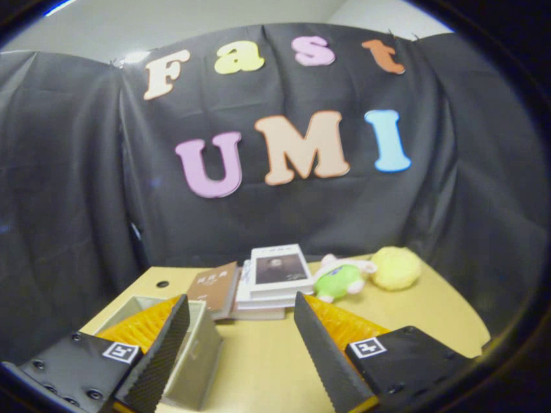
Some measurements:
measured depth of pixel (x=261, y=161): 32.9 inches
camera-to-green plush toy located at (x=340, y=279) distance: 20.8 inches
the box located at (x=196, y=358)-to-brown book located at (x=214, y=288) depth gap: 12.1 inches
